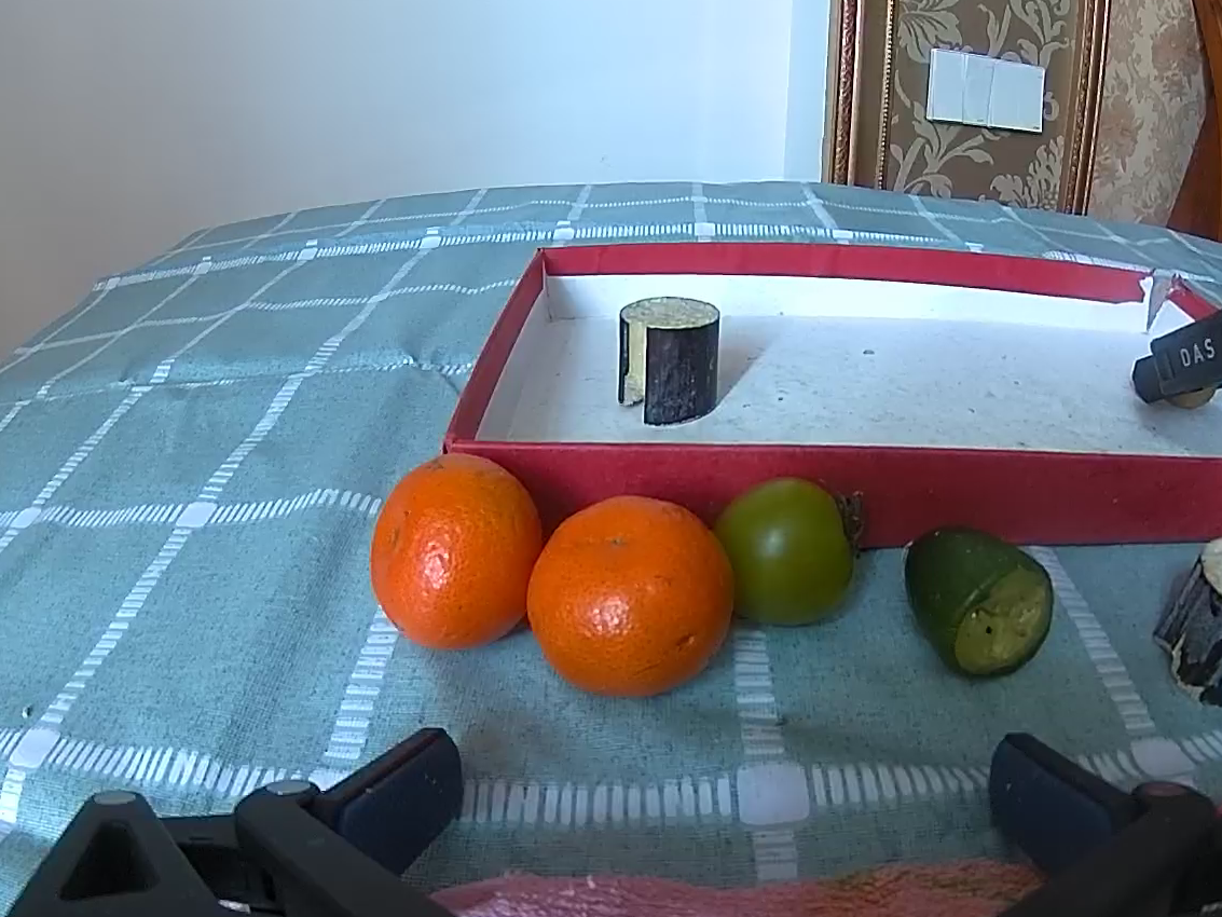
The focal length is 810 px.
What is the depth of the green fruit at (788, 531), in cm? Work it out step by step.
Actual size ~ 3.4 cm
Edges: (775, 479), (812, 623)
Apparent size = sqrt((812 - 775)**2 + (623 - 479)**2) = 149 px
Distance = focal length * actual size / apparent size = 810 * 3.4 / 149 = 18.5 cm
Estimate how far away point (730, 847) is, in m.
0.14
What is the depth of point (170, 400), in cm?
28.7
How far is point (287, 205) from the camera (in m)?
0.73
